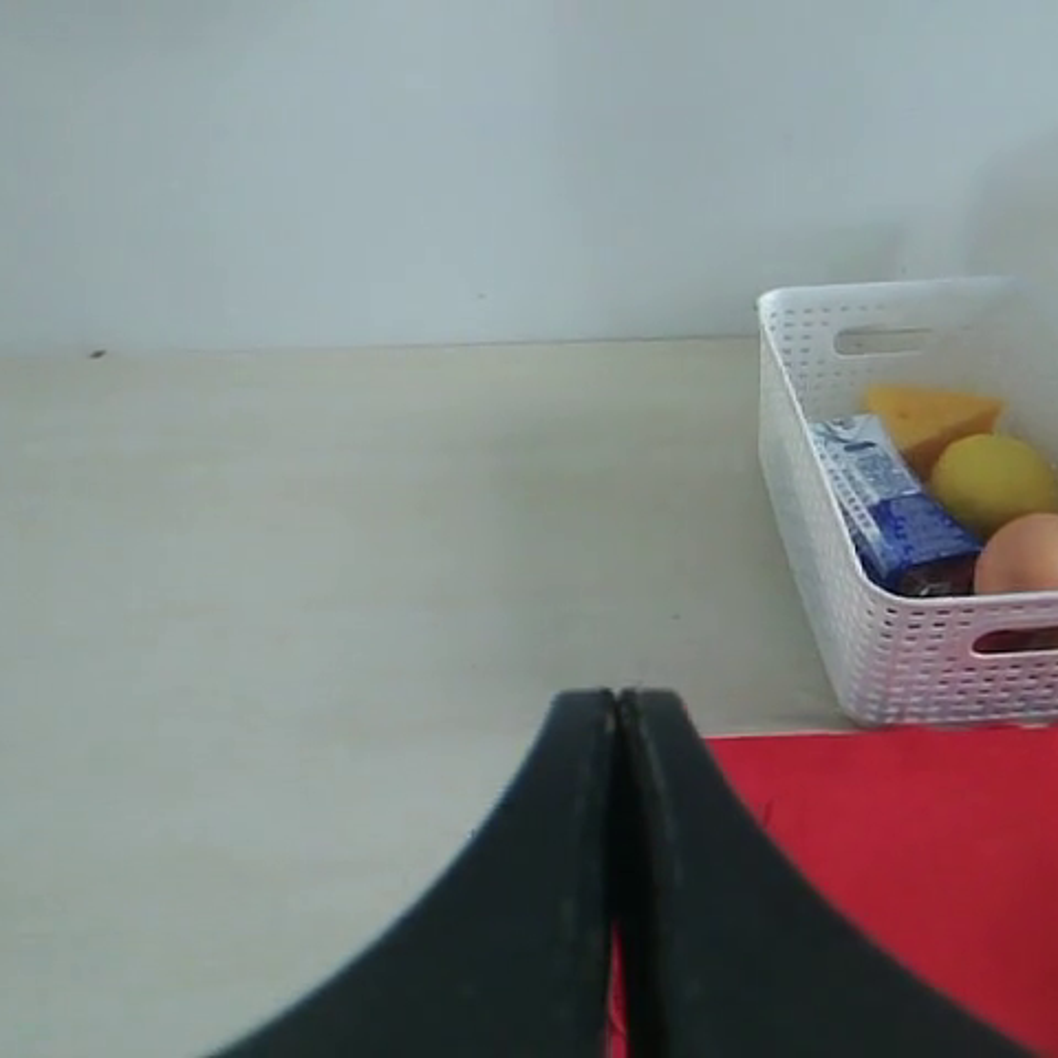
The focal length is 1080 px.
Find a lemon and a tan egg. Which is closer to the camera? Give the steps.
Lemon: at (992, 479), depth ≈ 48.6 cm
Tan egg: at (1041, 552), depth ≈ 42.8 cm
Compare the depths: 42.8 < 48.6
Closer to the camera: tan egg
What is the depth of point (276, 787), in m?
0.43
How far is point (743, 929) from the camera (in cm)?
7.3
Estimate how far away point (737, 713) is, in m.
0.45
